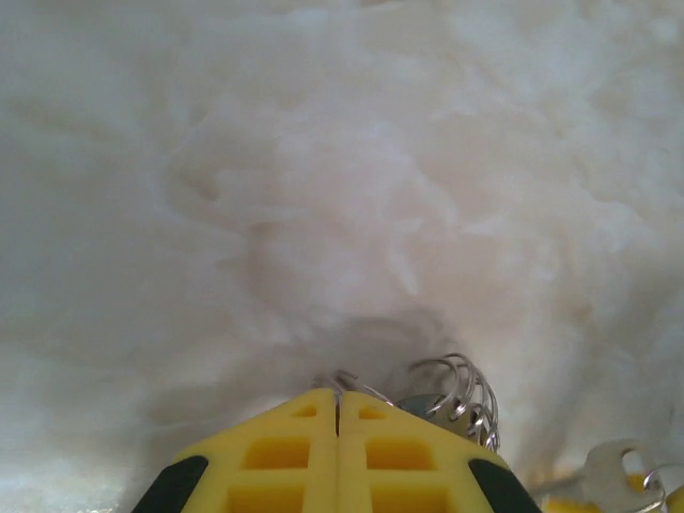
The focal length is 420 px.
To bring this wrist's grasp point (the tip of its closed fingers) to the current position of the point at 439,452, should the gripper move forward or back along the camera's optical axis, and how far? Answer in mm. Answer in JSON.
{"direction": "back", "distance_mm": 27}

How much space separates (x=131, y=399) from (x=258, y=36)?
0.103 meters

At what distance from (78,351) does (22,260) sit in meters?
0.025

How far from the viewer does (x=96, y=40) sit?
101mm

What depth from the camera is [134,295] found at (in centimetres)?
10.7

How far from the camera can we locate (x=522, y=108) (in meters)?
0.153

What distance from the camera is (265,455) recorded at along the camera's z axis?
7.3cm

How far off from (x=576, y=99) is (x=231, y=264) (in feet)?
0.482

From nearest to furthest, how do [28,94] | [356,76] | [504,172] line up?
1. [28,94]
2. [356,76]
3. [504,172]

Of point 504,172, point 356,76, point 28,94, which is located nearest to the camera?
point 28,94

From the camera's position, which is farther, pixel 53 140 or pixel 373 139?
pixel 373 139

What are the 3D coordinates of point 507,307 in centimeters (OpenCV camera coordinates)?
(6.3, 1.7, 15.4)

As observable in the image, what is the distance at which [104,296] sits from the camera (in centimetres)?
10.4

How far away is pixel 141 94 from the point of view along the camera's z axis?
105mm

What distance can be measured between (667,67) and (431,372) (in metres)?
0.173

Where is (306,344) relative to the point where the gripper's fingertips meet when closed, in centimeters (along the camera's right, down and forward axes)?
(-0.9, -0.9, 3.1)

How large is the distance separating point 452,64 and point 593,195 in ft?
0.268

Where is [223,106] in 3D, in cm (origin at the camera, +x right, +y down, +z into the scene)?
(-3.0, -4.1, 11.3)

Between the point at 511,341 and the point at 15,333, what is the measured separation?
0.500 ft

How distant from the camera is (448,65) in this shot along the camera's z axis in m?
0.140

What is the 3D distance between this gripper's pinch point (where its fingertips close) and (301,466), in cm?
2.1

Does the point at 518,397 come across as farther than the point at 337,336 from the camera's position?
Yes

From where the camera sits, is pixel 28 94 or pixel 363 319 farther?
pixel 363 319

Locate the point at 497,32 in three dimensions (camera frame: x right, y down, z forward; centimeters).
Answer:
(5.8, -8.0, 14.7)

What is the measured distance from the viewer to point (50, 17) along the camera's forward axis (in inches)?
3.83

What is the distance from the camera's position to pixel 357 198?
0.424ft

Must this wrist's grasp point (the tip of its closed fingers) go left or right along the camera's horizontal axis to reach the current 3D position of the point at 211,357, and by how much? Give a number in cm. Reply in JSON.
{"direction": "left", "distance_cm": 3.5}
